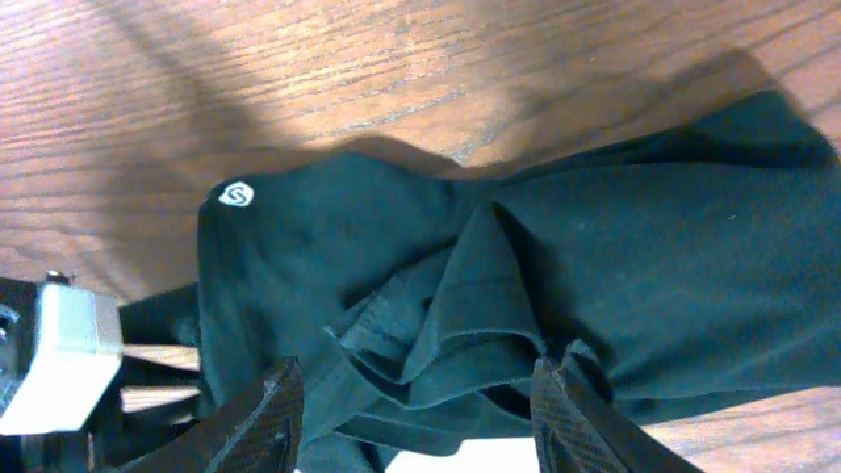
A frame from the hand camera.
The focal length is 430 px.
**If an object sitting exactly at the photo's centre swapped places with the black fabric at (x=649, y=248), which way would the black fabric at (x=649, y=248) move, right or left?**
left

**If the goal is to get the black fabric at (x=649, y=248) nearer the photo's vertical midline, should I tap its right or left side?**
right

**If this picture were projected onto a translucent screen, which side would the small white logo at (x=238, y=196) be on for someone watching from behind it: right or left?**
right

**Scanning the gripper right-to-left across the camera view, does it line up with the small white logo at (x=238, y=196) after or before crossing where it is now?**
after

